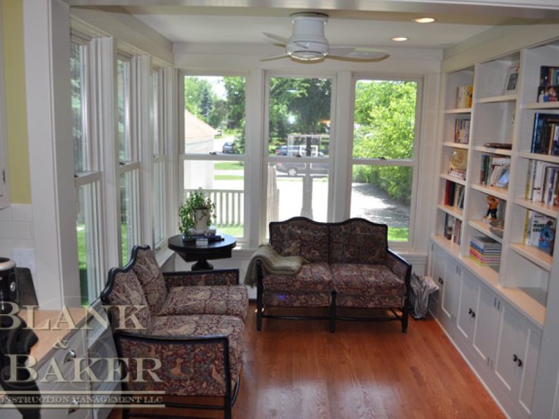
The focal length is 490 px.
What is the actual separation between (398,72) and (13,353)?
4237 millimetres

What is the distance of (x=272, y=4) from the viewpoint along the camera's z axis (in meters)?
2.22

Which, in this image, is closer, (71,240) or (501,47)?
(71,240)

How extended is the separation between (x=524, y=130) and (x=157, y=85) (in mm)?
3257

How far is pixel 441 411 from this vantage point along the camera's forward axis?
10.7 feet

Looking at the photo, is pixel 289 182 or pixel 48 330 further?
pixel 289 182

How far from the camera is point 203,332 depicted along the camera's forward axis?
3196mm

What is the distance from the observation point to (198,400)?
336 cm

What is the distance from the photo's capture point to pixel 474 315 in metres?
3.88

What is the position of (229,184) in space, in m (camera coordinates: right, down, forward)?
(-0.54, -0.27, 5.31)

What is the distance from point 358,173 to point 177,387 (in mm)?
3135

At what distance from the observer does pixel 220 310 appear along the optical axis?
3575 millimetres

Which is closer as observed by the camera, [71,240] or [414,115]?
[71,240]

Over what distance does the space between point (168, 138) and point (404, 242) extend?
2791 mm

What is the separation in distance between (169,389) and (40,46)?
197cm

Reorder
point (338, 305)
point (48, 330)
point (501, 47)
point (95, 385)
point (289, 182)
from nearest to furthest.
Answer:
point (48, 330), point (95, 385), point (501, 47), point (338, 305), point (289, 182)

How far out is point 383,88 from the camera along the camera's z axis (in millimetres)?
5105

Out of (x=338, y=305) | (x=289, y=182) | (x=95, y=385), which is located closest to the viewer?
(x=95, y=385)

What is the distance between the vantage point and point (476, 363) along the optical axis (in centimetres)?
379

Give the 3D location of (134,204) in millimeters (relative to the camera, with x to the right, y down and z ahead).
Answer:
(-1223, -45, 4128)

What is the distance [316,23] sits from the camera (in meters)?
3.22

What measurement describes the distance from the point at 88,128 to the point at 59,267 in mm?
1098

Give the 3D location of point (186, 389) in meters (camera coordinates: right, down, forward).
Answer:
(-0.54, 1.06, 2.87)
